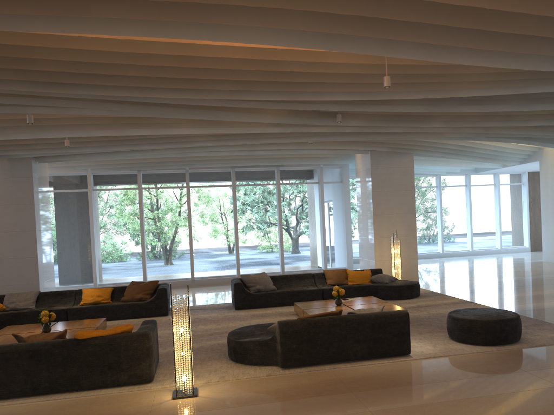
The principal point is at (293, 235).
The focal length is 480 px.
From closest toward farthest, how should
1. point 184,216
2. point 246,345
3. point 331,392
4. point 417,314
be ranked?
point 331,392 < point 246,345 < point 417,314 < point 184,216

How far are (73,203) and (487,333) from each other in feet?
39.1

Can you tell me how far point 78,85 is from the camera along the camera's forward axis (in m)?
5.98

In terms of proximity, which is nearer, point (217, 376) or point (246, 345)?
point (217, 376)

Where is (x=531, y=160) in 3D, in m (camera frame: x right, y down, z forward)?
(8.45, -2.66, 17.04)

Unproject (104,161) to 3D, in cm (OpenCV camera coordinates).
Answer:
(-531, -207, 1344)

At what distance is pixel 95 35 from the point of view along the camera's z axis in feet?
17.4

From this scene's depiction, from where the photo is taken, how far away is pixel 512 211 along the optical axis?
69.1 feet

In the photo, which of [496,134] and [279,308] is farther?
[496,134]

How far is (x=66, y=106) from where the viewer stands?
21.6 ft

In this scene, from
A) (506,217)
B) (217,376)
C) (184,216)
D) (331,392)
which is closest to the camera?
(331,392)

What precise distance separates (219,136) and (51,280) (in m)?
6.00

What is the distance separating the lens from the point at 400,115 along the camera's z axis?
896cm

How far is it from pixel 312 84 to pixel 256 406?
4.32m

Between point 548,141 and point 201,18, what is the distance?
1171 centimetres

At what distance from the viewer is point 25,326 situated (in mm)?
8145

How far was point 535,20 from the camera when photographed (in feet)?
17.1

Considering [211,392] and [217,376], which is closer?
[211,392]

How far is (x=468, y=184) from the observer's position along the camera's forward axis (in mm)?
20411

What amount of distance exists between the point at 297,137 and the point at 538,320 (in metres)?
5.71

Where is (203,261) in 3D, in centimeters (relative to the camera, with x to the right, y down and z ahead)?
(-276, 81, 1464)

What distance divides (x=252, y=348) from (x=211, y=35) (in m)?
3.56

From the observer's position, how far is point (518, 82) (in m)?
6.96
